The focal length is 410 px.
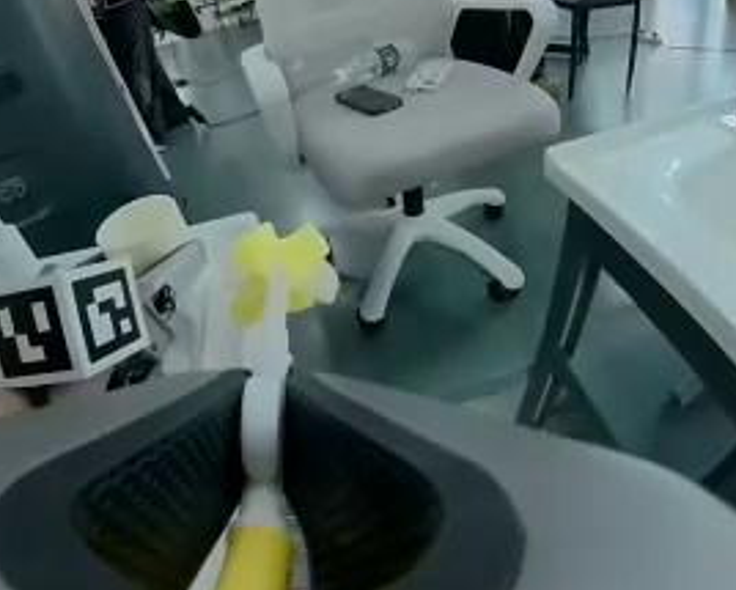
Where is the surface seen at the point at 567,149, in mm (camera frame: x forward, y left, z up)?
(487, -253, 165)

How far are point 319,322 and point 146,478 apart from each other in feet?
2.938

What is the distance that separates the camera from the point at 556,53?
1.885m

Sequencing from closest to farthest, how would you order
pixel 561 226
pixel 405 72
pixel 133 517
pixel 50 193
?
pixel 133 517 < pixel 50 193 < pixel 405 72 < pixel 561 226

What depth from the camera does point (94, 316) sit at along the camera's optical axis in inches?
8.43

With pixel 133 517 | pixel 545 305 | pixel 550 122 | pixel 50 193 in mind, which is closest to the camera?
pixel 133 517

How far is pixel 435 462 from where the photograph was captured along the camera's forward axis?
0.238 feet

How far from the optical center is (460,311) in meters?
0.931

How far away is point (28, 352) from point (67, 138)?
47.7cm

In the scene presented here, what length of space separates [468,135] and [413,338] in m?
0.432

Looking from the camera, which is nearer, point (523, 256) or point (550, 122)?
point (550, 122)

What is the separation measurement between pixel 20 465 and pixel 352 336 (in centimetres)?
87.4

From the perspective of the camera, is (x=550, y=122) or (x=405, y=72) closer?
(x=550, y=122)

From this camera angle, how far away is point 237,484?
0.109 m

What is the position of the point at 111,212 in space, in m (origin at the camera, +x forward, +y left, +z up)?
(0.607, 0.432, 0.122)

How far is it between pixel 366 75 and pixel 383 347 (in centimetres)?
57.5

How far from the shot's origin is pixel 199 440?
0.283 ft

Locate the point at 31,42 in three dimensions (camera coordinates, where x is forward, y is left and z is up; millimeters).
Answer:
(387, 474, 338)

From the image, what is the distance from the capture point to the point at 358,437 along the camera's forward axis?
84 mm

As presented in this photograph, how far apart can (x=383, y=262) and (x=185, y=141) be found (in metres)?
1.545

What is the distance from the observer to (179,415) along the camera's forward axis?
0.081 meters

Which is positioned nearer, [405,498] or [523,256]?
[405,498]

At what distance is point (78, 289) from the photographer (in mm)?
203
